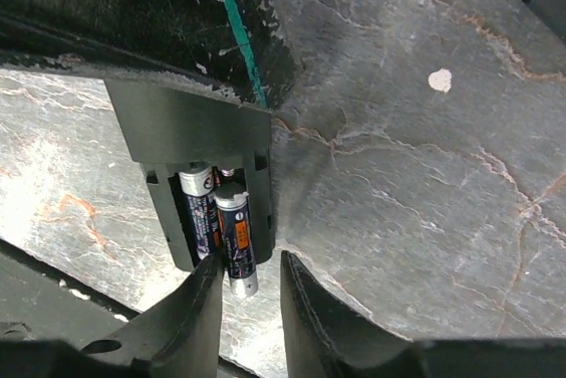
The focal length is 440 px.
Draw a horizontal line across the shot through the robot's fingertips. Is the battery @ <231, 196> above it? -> yes
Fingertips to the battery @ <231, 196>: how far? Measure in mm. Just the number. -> 32
